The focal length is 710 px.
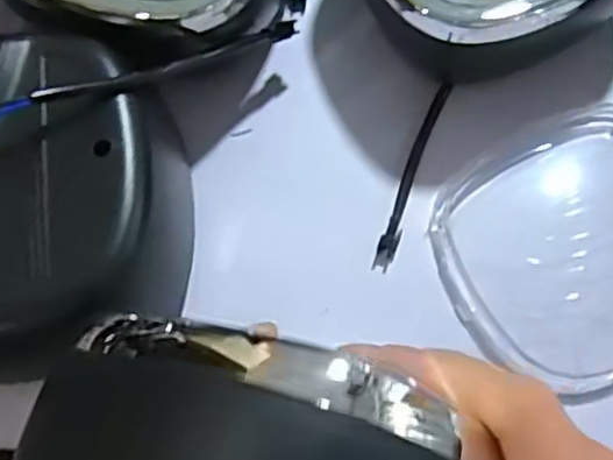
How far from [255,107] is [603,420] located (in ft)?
0.773

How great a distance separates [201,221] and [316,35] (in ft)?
0.406

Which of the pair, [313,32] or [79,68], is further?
[313,32]

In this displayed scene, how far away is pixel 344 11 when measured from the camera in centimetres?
39.9

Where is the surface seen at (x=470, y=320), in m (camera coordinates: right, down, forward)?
(0.079, 0.044, 0.339)

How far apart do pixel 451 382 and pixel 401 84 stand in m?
0.228

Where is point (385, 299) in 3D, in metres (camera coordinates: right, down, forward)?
(0.039, 0.034, 0.351)

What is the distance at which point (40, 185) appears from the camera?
12.24 inches

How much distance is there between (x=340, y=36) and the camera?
0.395m

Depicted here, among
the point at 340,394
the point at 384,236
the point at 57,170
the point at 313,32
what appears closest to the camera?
the point at 340,394

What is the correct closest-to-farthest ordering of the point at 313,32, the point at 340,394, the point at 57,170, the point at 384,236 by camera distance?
the point at 340,394
the point at 57,170
the point at 384,236
the point at 313,32

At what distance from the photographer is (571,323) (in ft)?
1.102

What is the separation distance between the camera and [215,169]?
37.6 centimetres

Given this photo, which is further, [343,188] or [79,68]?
[343,188]

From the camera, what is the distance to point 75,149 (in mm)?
315

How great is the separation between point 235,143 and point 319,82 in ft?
0.187

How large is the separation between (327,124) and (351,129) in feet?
0.045

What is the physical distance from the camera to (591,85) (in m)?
0.373

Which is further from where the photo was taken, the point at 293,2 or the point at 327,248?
the point at 293,2

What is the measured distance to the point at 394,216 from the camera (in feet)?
1.176

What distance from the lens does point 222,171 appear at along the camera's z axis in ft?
1.234

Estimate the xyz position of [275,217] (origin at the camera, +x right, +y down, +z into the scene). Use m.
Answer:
(-0.015, -0.007, 0.368)

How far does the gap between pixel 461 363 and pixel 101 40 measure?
237 millimetres
